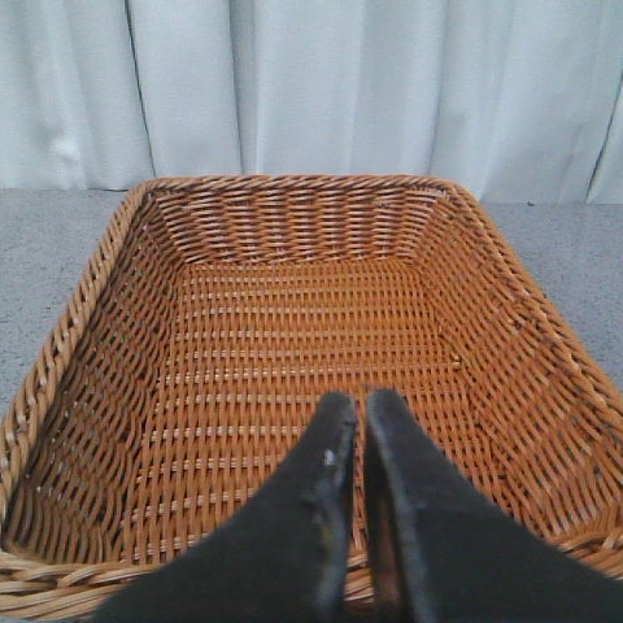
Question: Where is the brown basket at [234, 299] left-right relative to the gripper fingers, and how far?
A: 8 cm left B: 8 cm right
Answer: A

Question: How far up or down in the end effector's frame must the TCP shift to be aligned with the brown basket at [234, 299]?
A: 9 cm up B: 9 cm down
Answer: B

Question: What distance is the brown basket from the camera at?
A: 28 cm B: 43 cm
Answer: B

